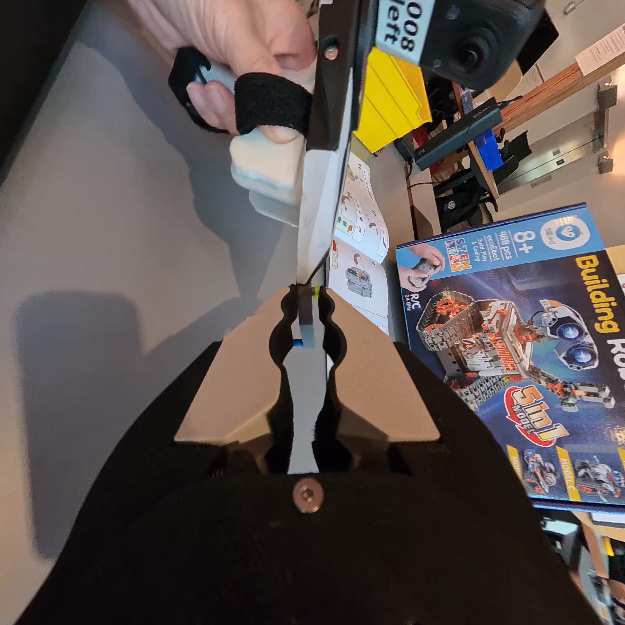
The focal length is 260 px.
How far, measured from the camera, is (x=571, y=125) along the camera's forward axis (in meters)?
4.873

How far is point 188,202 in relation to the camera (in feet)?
0.649

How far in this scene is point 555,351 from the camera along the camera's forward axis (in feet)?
0.944

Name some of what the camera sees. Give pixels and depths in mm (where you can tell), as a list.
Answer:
- pin [317,291]
- blue toy box [524,355]: 297 mm
- blue peg [297,343]

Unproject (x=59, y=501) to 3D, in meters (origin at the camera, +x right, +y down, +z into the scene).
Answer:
(-0.113, 0.085, 0.117)

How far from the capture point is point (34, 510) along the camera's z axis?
0.112m

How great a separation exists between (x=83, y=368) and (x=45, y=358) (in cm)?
1.5

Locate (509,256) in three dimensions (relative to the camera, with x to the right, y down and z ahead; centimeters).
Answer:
(24.8, -7.0, 33.0)

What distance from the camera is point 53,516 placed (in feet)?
0.377

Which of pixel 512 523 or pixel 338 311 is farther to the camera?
pixel 338 311

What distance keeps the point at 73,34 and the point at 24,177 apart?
0.115 metres

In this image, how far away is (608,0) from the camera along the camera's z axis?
13.051ft

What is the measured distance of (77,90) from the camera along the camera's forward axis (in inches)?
6.41

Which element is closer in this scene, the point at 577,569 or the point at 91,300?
the point at 91,300

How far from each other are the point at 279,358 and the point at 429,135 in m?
3.840

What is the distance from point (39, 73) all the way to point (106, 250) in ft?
0.315

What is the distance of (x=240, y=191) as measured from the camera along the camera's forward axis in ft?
0.775
